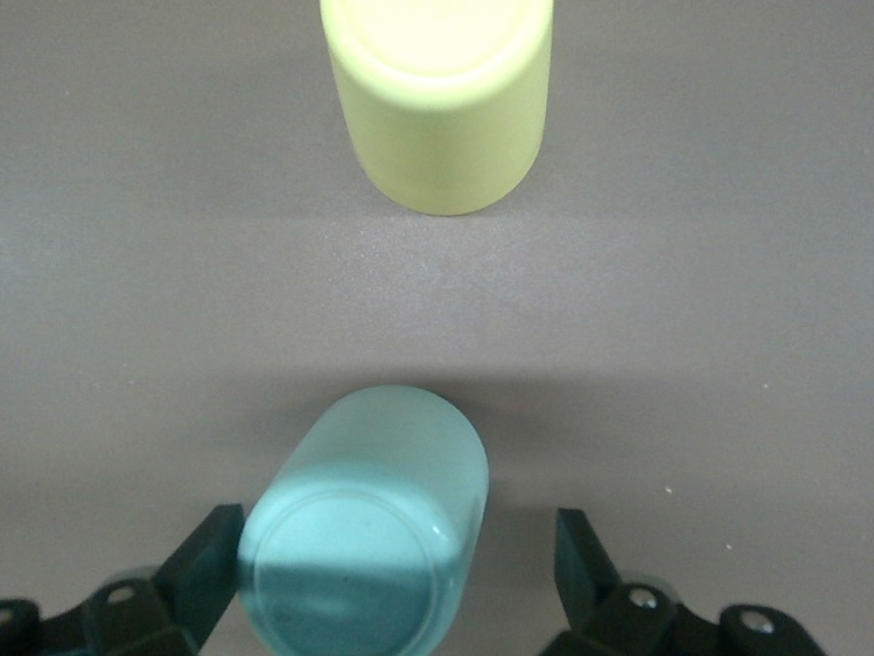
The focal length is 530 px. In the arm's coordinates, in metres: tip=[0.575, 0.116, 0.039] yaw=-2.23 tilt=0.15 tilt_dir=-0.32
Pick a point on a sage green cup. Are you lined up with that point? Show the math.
Sage green cup: at (363, 517)
Going straight down, the gripper lands at: (405, 522)
Offset right in the image ≈ -0.003 m
Offset up in the image ≈ 0.018 m
Image right, in the arm's axes = (cos(yaw), sin(yaw)) = (cos(-2.23), sin(-2.23)) = (-0.612, -0.790)
Image up, in the arm's axes = (-sin(yaw), cos(yaw)) = (0.790, -0.612)
Move = offset right × image right + offset up × image up = -0.003 × (-0.612, -0.790) + 0.018 × (0.790, -0.612) = (0.016, -0.009) m
New position = tip + move = (0.575, 0.116) + (0.016, -0.009) = (0.591, 0.107) m
Length of the move = √(0.016² + (-0.009)²) = 0.018 m
Lined up (within 0.02 m)? 0.018 < 0.02, so yes
